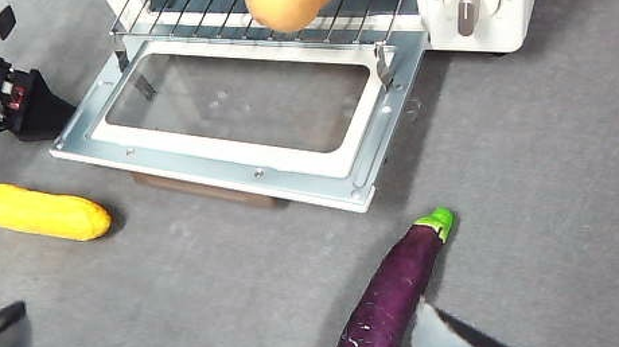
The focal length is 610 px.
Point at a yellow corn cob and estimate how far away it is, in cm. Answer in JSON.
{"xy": [11, 207], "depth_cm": 53.5}
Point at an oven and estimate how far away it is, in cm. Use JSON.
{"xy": [205, 97], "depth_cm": 57.5}
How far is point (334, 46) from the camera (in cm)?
50.0
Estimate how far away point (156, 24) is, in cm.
59.2
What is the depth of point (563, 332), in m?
0.362
